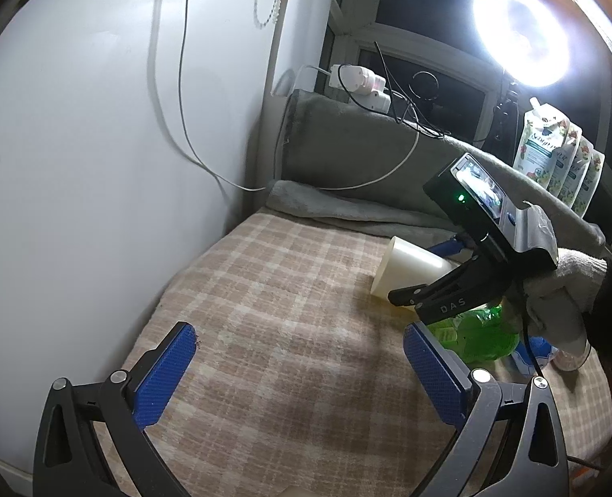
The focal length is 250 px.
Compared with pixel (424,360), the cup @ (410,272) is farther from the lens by 0.157m.
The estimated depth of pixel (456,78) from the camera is 0.768m.
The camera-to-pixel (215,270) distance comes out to 0.276m.
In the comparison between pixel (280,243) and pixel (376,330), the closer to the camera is pixel (376,330).
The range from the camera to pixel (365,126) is 0.360m.
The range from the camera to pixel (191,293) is 0.242m.
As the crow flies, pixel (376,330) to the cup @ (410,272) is 0.070m.
